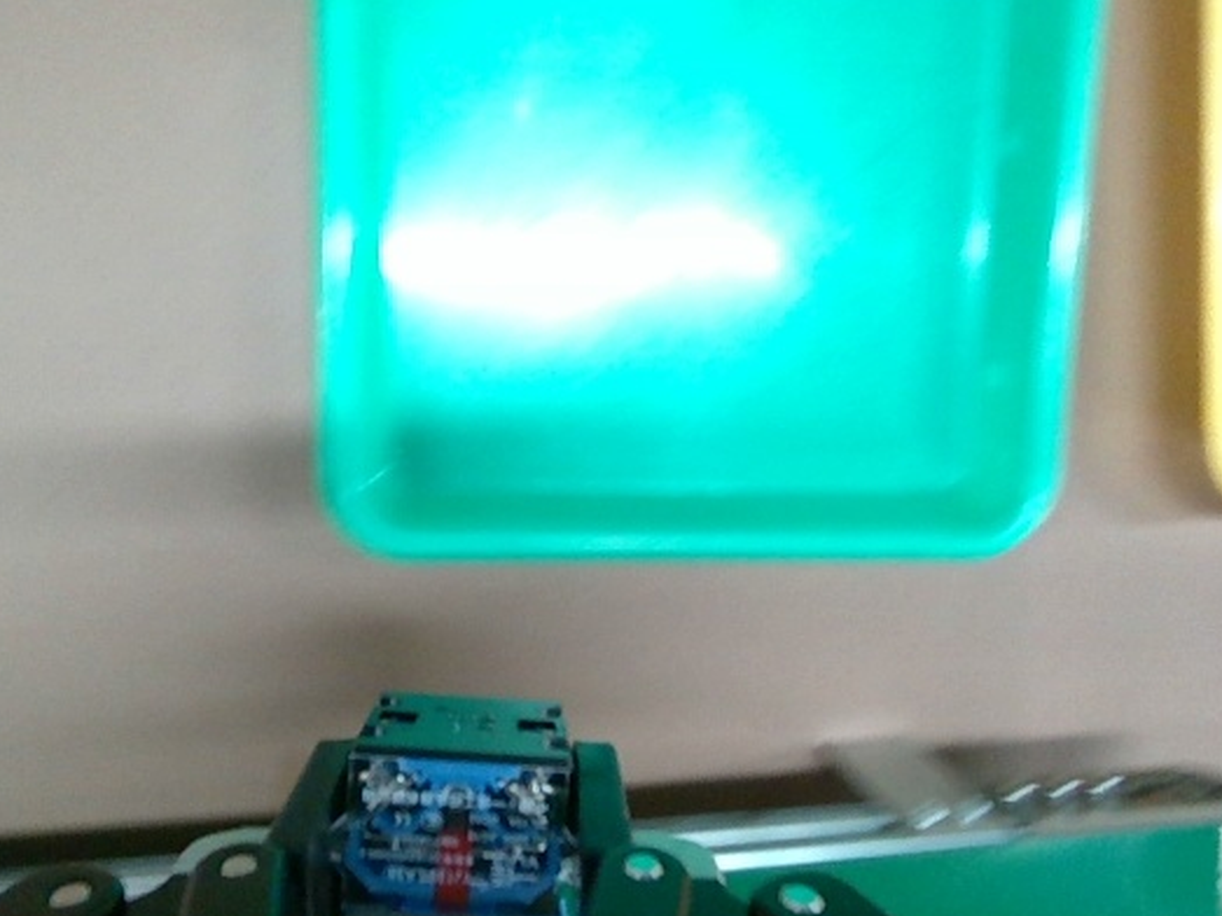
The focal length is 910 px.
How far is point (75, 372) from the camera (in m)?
0.31
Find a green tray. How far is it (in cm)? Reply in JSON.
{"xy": [706, 190], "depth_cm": 31.3}
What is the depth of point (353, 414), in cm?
29.6
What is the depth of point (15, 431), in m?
0.31
